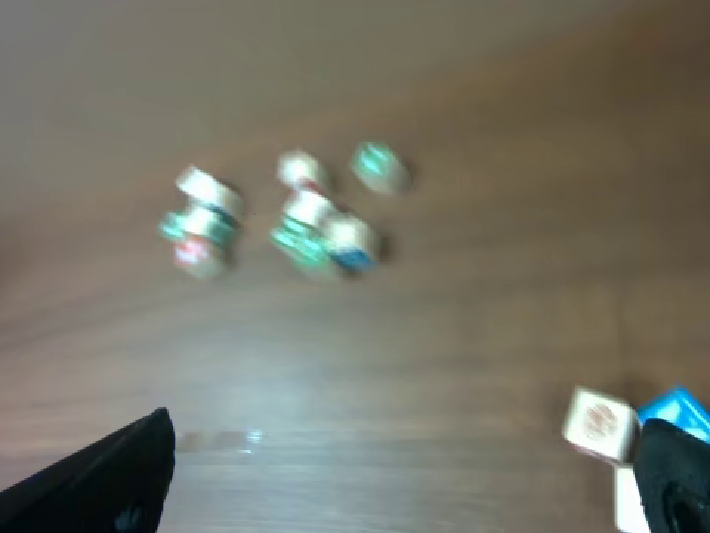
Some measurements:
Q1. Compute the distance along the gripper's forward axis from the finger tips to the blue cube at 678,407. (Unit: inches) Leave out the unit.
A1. 5.1

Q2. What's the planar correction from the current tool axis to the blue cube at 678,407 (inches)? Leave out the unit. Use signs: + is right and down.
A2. [+5.8, +4.1]

